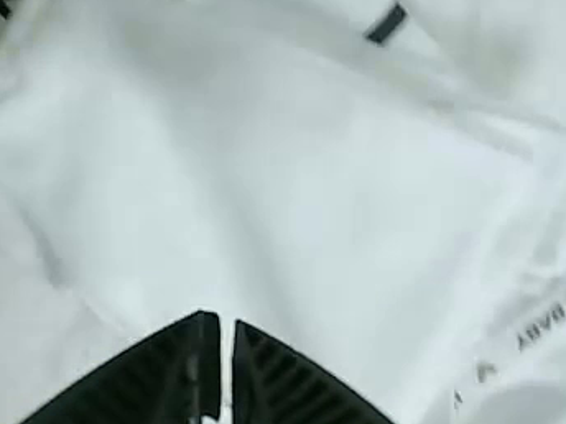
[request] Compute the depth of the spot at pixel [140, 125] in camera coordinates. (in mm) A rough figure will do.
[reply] ~173 millimeters
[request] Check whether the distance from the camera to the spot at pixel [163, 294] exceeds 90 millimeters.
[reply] Yes
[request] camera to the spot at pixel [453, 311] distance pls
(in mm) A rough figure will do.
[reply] ~195 millimeters
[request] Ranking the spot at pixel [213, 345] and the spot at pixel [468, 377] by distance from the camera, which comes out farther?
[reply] The spot at pixel [468, 377]
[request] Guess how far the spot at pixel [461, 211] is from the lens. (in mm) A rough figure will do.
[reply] ~186 millimeters
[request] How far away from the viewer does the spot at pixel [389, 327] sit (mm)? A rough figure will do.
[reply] ~196 millimeters
